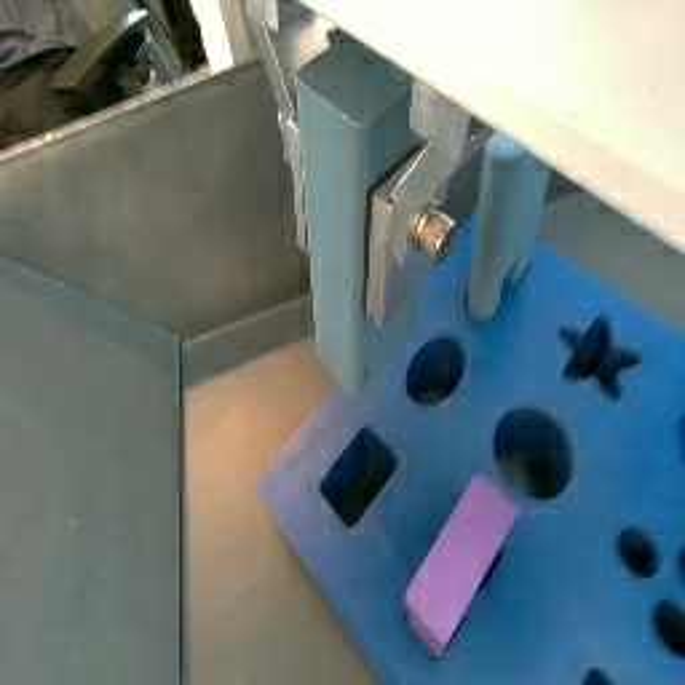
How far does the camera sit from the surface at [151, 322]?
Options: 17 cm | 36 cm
36 cm
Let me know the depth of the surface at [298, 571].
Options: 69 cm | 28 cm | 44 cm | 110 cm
28 cm
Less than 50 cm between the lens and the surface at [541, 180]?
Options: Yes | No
Yes
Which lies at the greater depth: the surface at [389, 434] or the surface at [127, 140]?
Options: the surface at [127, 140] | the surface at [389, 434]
the surface at [127, 140]
